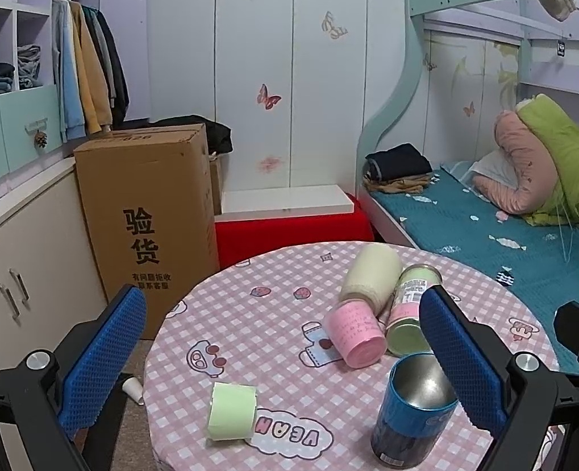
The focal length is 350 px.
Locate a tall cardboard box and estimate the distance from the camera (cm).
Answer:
(153, 216), 111.7 cm

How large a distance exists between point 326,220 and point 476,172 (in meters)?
0.850

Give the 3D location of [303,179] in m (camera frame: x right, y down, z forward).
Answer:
(0.078, -0.304, 1.886)

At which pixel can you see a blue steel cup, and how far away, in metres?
(409, 412), 0.236 metres

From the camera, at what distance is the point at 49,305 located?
33.08 inches

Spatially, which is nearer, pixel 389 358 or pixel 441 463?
pixel 441 463

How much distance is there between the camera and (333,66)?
163.0cm

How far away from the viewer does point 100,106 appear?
114.8 centimetres

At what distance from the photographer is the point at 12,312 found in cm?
65.1

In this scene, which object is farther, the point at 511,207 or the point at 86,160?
the point at 511,207

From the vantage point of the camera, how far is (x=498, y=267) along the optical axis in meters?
1.055

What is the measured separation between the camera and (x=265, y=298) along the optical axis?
0.540 metres

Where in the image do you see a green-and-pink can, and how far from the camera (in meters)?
(409, 308), 0.406 meters

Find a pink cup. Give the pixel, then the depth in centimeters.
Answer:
(357, 334), 39.1 centimeters

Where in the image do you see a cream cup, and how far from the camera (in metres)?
(370, 276), 0.469 metres

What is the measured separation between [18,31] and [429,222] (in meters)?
1.826

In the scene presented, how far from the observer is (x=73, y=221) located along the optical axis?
102.9 cm

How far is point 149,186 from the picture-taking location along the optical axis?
3.502 feet

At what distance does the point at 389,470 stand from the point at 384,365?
0.149 m

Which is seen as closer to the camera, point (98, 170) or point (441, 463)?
point (441, 463)

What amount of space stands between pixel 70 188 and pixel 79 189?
6.3cm

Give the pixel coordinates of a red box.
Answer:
[288, 237]

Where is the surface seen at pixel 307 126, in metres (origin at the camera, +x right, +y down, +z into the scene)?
(0.093, -0.565, 1.759)
